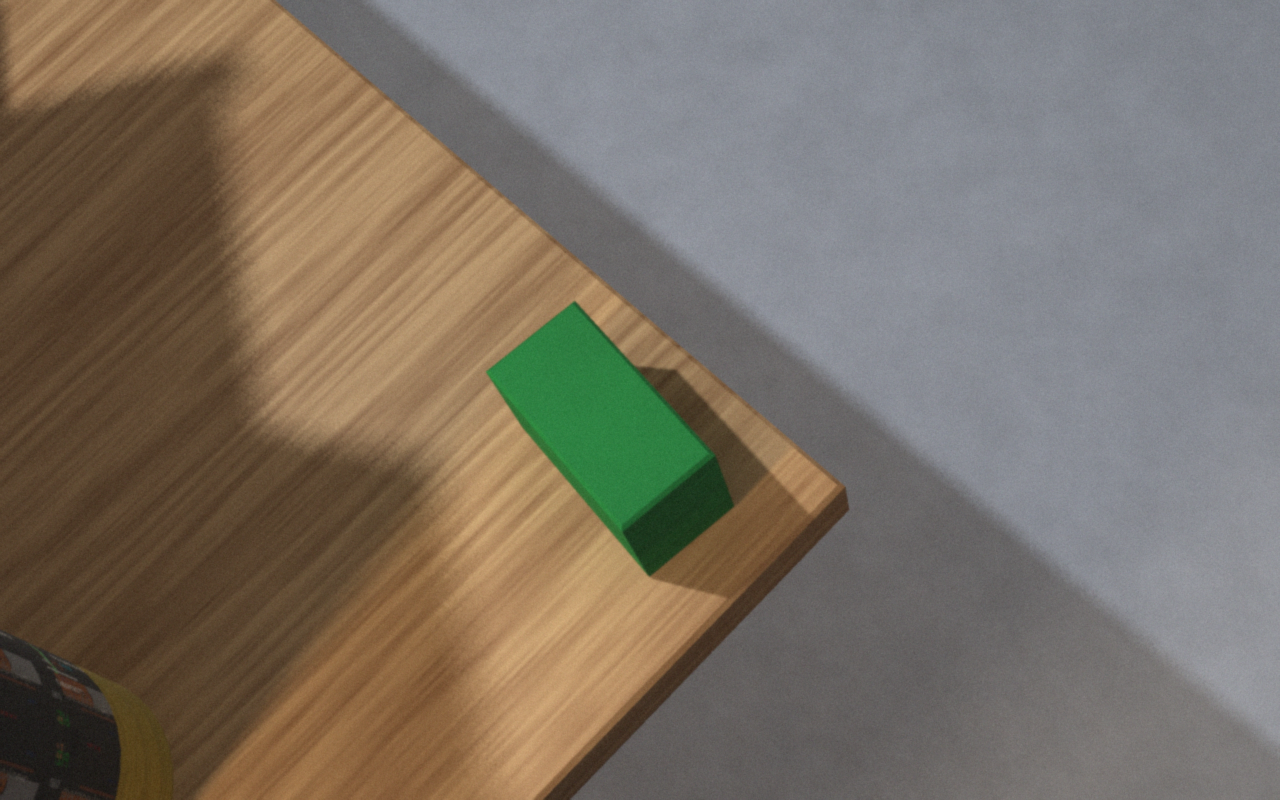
Q1. Can you tell me which is farther away, the point at (358, 560) or the point at (54, 687)?
A1. the point at (358, 560)

Q2. At what distance from the camera does the point at (715, 773) appear?
A2. 1.375m

Q3. For this image, is the camera closer to the point at (630, 475) or not, when compared with the point at (556, 167)? True or false?
A3. true

Q4. Estimate the camera's range to the block @ (613, 437).
A4. 0.523m

Q5. The point at (26, 723) — depth?
A5. 0.472m

Q6. I'd like the distance from the camera to the point at (1171, 775).
A6. 1.311m

Q7. Could you tell me how far apart the block @ (613, 437) and the point at (1171, 775) really are?
A7. 0.951m

Q8. What is the Euclidean distance between the point at (54, 687) and the point at (358, 560)?
A8. 0.120m

